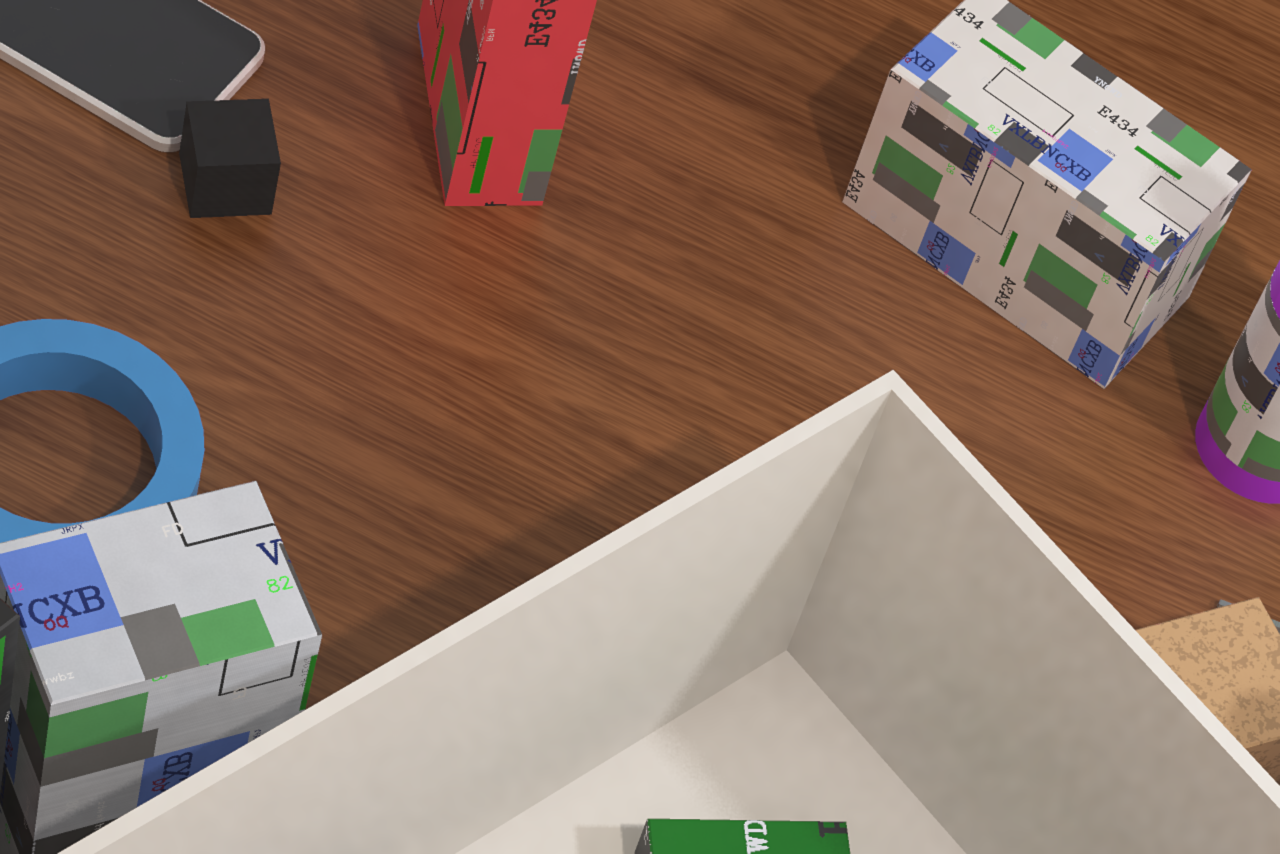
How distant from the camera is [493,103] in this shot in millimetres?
1532

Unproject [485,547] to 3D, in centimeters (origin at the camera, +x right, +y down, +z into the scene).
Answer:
(-5.8, 4.5, 149.2)

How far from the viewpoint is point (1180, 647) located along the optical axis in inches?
57.09

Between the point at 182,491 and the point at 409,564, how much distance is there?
3.54 inches

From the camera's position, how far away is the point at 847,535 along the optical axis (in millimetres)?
1417

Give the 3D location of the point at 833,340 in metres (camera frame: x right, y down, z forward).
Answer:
(0.076, -0.034, 1.579)

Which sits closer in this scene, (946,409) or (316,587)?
(316,587)

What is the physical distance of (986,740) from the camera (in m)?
1.41

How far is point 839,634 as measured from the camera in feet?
4.76

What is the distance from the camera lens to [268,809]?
1262mm

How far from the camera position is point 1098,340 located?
157.4cm

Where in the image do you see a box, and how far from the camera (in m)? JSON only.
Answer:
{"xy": [1043, 184], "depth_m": 1.539}

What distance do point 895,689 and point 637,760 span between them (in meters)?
0.10

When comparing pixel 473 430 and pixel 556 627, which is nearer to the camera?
pixel 556 627

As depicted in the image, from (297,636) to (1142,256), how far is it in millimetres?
418

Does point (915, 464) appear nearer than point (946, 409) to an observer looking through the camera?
Yes

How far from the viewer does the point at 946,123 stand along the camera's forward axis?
155.2cm

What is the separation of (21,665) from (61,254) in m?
0.30
